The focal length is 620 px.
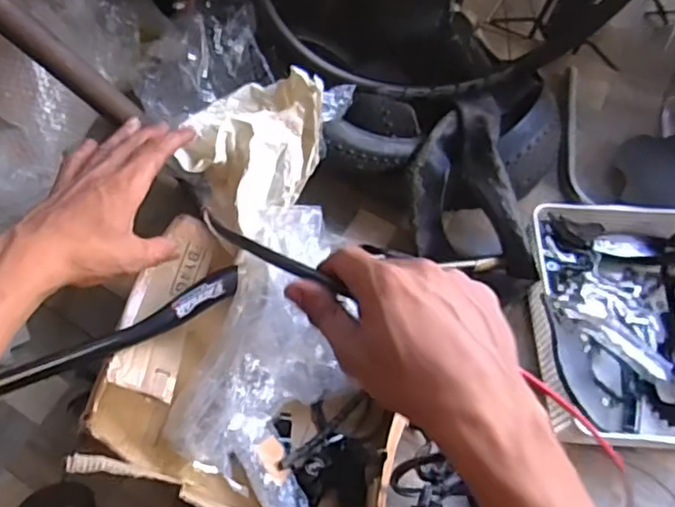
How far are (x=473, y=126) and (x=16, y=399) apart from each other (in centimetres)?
74.8

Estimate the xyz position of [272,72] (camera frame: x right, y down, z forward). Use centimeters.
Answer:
(-9.2, -25.2, 85.4)

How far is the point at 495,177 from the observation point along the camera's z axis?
0.924 meters

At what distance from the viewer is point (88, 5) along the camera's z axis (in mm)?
923

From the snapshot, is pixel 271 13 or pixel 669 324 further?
pixel 669 324

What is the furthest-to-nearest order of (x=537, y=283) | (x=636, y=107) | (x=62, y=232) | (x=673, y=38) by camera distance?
(x=673, y=38)
(x=636, y=107)
(x=537, y=283)
(x=62, y=232)

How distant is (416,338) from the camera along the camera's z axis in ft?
1.134

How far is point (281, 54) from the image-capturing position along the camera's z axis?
87.5 cm

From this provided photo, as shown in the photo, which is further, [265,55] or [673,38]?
[673,38]

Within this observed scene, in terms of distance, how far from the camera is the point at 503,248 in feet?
3.150

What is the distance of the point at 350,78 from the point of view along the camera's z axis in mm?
973

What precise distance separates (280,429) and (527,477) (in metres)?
0.514

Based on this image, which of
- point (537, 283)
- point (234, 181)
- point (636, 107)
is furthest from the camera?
point (636, 107)

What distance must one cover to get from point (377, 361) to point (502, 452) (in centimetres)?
7.6

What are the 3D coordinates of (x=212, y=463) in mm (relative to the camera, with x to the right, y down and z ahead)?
(-146, 242, 716)

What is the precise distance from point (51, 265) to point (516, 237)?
705 millimetres

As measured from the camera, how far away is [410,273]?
14.29 inches

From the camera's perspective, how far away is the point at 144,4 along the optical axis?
100.7 cm

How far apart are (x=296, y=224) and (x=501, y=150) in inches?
16.30

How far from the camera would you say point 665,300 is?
995 mm

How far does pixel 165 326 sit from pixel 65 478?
27.7 centimetres

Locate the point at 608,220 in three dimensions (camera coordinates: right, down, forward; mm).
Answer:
(399, -52, 1016)

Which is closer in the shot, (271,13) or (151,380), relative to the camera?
(151,380)
